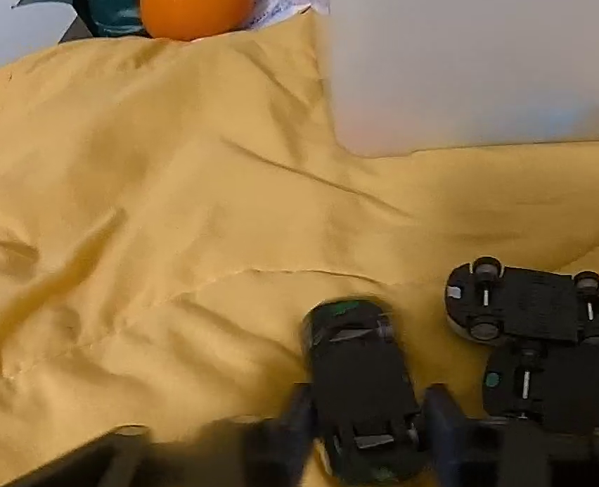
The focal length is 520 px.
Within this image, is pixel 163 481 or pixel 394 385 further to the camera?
pixel 394 385

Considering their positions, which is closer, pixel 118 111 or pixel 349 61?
pixel 349 61

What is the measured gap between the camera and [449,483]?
95 mm

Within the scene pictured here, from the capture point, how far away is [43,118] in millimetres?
264

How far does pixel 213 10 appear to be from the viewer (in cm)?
35.4

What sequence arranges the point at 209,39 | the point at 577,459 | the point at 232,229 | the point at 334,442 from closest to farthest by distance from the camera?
the point at 577,459
the point at 334,442
the point at 232,229
the point at 209,39

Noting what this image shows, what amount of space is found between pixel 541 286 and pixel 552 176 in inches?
3.62

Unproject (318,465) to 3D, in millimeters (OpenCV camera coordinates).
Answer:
(4, 61, 135)

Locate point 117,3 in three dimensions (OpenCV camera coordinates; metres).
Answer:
(-0.163, -0.206, 0.402)

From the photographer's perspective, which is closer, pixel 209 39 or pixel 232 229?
pixel 232 229

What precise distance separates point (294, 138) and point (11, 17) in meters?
0.539

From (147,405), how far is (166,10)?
0.300m

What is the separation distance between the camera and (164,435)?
0.151 meters

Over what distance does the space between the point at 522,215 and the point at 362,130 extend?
85 mm

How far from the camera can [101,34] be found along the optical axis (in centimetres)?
42.0

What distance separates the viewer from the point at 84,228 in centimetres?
22.6

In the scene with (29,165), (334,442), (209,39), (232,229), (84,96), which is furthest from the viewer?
(209,39)

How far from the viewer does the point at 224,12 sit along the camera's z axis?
360 mm

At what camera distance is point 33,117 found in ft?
0.880

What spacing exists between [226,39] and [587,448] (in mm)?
311

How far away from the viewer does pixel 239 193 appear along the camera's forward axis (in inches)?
8.96

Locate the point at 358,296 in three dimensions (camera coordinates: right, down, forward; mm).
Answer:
(21, 19, 186)

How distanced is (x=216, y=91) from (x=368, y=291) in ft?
0.499
